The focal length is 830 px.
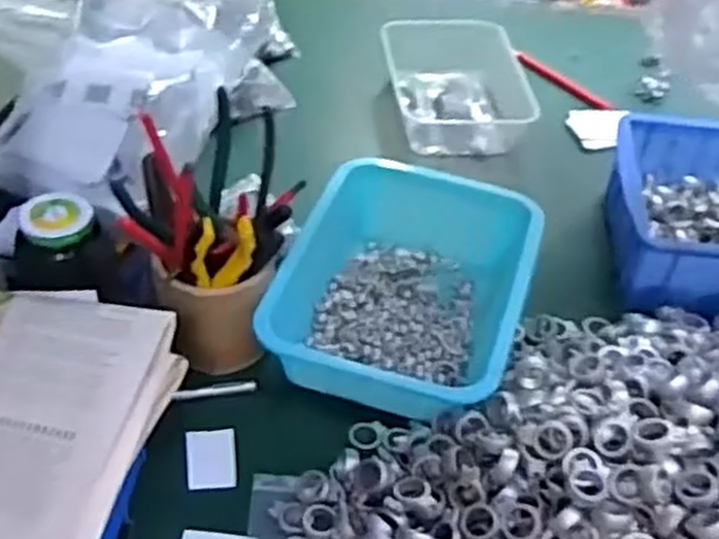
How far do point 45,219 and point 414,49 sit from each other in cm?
61.0

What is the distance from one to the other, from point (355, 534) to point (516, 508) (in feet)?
0.37

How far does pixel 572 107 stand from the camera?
1.05m

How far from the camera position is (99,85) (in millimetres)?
705

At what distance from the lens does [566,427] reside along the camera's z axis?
22.53 inches

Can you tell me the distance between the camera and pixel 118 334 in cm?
51.7

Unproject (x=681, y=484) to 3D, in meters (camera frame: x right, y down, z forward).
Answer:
(0.210, 0.143, 0.542)

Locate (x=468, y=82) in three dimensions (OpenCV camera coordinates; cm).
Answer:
(12.9, -21.9, 106.6)

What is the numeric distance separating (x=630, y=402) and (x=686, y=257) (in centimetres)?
21.6

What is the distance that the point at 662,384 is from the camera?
1.960 feet

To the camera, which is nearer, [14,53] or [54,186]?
[54,186]

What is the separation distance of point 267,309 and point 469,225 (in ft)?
0.86

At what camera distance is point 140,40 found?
0.81m

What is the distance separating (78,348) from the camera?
0.51m

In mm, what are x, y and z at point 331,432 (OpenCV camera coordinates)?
(-23, 134, 660)

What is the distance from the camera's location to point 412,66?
1.06m

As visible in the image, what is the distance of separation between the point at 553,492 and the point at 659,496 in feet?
0.22

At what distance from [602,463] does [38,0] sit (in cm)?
68.9

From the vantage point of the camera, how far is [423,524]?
1.880 feet
